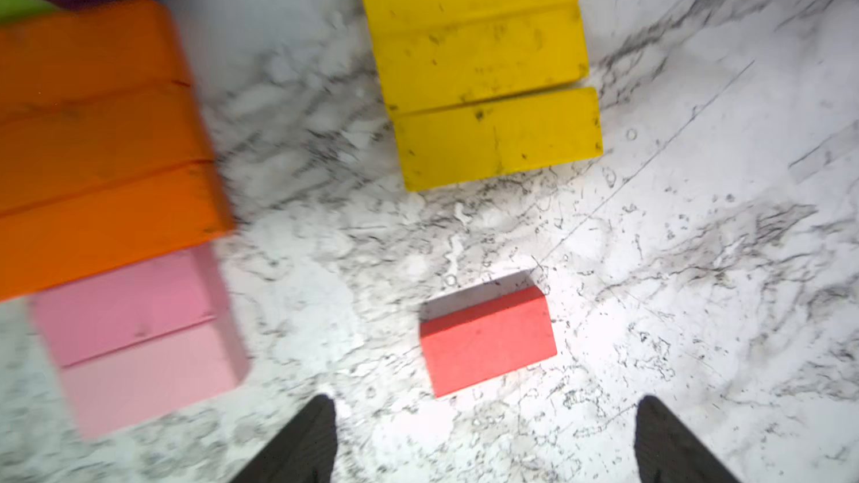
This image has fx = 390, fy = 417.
The loose red block sits eight centimetres from the gripper's fingertips.
